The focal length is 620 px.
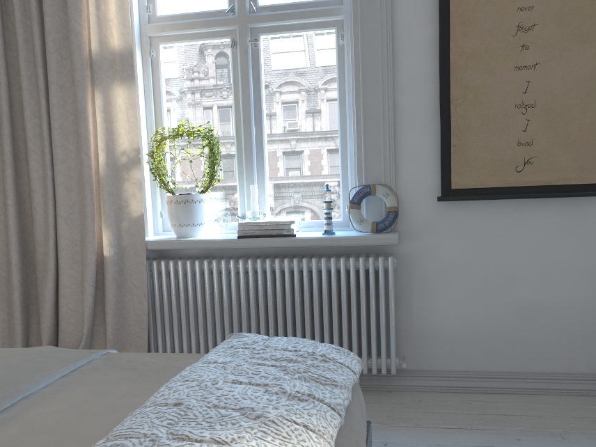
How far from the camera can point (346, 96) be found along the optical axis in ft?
9.70

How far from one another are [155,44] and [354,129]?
1.11m

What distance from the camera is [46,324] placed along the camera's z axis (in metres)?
2.90

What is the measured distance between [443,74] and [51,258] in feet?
6.52

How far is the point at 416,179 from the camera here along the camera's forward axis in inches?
112

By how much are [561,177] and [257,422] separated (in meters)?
2.12

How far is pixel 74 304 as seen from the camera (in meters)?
2.91

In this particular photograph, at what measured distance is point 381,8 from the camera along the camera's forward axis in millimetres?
2802

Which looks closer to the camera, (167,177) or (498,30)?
(498,30)

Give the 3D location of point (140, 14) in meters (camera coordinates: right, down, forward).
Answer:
(-0.78, -1.03, 3.10)

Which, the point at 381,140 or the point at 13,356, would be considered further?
the point at 381,140

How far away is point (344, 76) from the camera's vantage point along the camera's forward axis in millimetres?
2972

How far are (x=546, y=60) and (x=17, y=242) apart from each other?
8.26ft

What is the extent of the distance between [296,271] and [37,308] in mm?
1299

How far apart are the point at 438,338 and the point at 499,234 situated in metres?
0.56

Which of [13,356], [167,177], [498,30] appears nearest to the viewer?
[13,356]

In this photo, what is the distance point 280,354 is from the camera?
1.48 meters

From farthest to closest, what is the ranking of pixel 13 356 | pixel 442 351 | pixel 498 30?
1. pixel 442 351
2. pixel 498 30
3. pixel 13 356

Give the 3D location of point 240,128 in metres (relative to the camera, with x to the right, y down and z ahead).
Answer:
(-0.29, -0.47, 3.08)

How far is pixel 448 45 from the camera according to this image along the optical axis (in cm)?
275

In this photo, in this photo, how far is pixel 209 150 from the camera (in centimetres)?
298

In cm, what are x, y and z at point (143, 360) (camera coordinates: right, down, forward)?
(-42, 38, 167)

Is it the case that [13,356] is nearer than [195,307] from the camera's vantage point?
Yes
